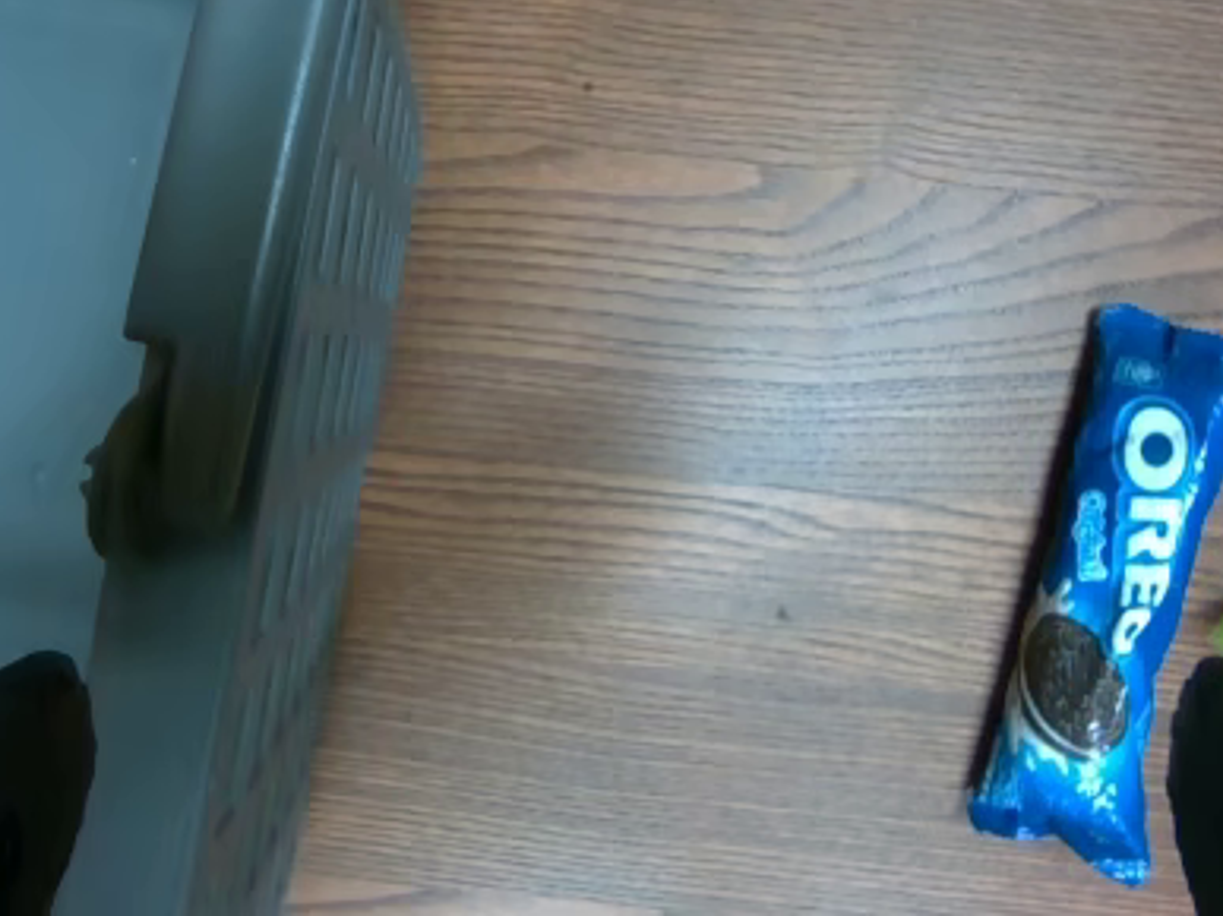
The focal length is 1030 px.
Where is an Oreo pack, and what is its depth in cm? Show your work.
Pixel: (1186, 380)
Edges: (1056, 834), (1195, 331)
Span in the image = √((1195 - 1056)² + (834 - 331)²) = 522 px
Physical span ≈ 18.7 cm
Depth = focal length · physical span / span in the image = 1030 · 18.7 / 522 = 36.9 cm
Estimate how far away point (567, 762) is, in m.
0.385
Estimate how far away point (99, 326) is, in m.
0.381
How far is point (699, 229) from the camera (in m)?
0.391
